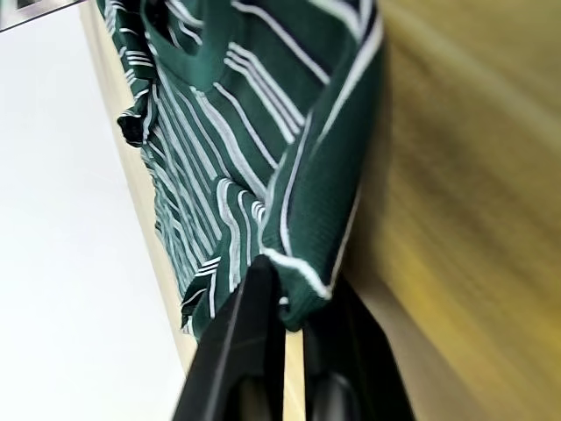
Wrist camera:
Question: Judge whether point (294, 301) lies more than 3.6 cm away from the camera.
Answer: Yes.

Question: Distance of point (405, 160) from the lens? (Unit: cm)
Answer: 7.3 cm.

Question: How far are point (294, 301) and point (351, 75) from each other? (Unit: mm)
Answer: 60 mm.

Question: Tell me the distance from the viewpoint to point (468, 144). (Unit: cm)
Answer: 6.0 cm.

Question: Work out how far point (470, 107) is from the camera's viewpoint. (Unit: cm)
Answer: 5.9 cm.

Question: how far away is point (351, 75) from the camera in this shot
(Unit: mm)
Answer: 70 mm.

